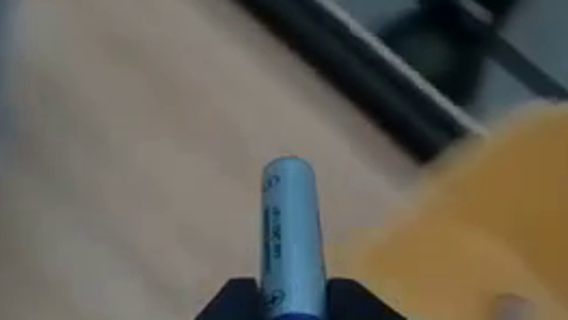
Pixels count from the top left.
Give an estimate of the distance between the spot at pixel (350, 163) and the spot at pixel (424, 165).
A: 17 centimeters
B: 37 centimeters
C: 8 centimeters
D: 4 centimeters
D

Give an estimate of the distance between the spot at pixel (359, 137) and the spot at pixel (26, 7).
A: 5 centimeters
B: 17 centimeters
C: 3 centimeters
D: 9 centimeters
B

Give an estimate of the distance between the spot at pixel (18, 96) and the spot at pixel (489, 260).
A: 79 centimeters
B: 41 centimeters
C: 151 centimeters
D: 22 centimeters
D

Camera-to-spot at pixel (26, 7) range?
A: 298 centimeters
B: 67 centimeters
C: 32 centimeters
D: 141 centimeters
C

How far away does the spot at pixel (359, 137) sit from the point where this was shot?
A: 15 centimeters
B: 33 centimeters
B

How much distance separates the camera from the spot at pixel (18, 96)?
A: 21 centimeters
B: 29 centimeters
B

How far does the spot at pixel (350, 163) lie from the point of view of this shot?
A: 13 centimeters
B: 32 centimeters
C: 51 centimeters
D: 21 centimeters
B

